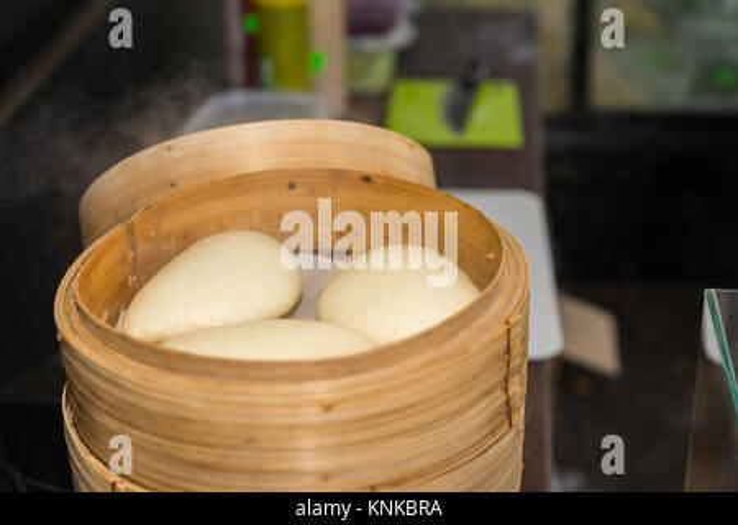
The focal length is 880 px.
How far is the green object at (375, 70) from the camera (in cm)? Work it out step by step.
Opposite edges: (346, 69), (395, 69)
Physical span ≈ 13.6 cm
Span in the image = 395 - 346 = 49 px
Depth = focal length · physical span / span in the image = 880 · 13.6 / 49 = 244.2 cm
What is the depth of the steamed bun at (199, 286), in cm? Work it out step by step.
Opposite edges: (118, 320), (302, 283)
Physical span ≈ 14.8 cm
Span in the image = √((302 - 118)² + (320 - 283)²) = 188 px
Depth = focal length · physical span / span in the image = 880 · 14.8 / 188 = 69.3 cm
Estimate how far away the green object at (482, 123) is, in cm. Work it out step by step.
Opposite edges: (386, 115), (522, 117)
Physical span ≈ 35.1 cm
Span in the image = √((522 - 386)² + (117 - 115)²) = 136 px
Depth = focal length · physical span / span in the image = 880 · 35.1 / 136 = 227.1 cm
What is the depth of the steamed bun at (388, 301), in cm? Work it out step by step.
Opposite edges: (325, 322), (436, 251)
Physical span ≈ 10.2 cm
Span in the image = √((436 - 325)² + (322 - 251)²) = 132 px
Depth = focal length · physical span / span in the image = 880 · 10.2 / 132 = 68.0 cm
